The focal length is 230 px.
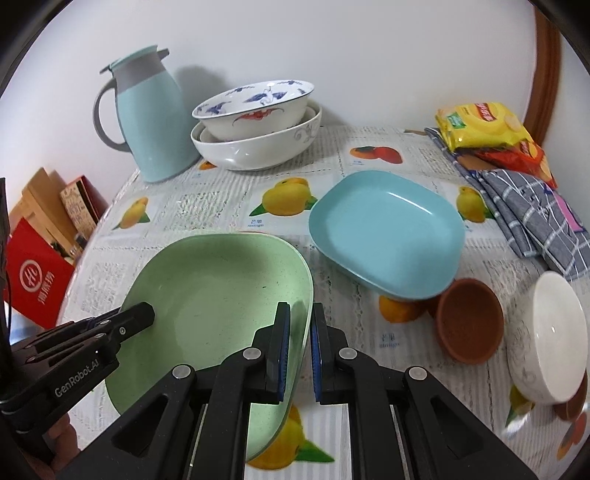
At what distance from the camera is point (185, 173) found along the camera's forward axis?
33.4 centimetres

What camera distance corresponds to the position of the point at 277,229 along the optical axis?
0.763 feet

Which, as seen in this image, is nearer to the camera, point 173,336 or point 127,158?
point 173,336

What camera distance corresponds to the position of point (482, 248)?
0.20 metres

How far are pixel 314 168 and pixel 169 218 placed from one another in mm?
206

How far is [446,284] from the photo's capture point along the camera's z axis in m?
0.15

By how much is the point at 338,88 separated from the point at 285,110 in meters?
0.19

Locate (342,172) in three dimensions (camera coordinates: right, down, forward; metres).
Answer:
(0.056, -0.104, 0.282)

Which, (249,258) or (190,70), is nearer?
(249,258)

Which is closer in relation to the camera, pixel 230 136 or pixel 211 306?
pixel 211 306

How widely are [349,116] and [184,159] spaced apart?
1.046 feet

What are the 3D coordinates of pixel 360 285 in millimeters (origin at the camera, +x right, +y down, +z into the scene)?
(53, 29, 190)

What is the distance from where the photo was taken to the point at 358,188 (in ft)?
0.80

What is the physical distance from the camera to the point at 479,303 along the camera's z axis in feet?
0.47

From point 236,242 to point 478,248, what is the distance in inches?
10.00

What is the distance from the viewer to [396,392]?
0.06 m

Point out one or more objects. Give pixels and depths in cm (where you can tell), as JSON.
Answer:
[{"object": "pale blue jug", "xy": [151, 115], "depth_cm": 24.4}, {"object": "checked cloth", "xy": [538, 214]}, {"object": "blue plate", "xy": [387, 229], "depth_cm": 21.8}, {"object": "larger white bowl", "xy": [258, 148], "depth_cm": 24.3}, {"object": "small brown bowl", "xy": [468, 325], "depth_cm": 14.4}, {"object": "blue-patterned bowl", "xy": [258, 107]}]

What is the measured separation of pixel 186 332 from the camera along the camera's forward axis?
148 millimetres
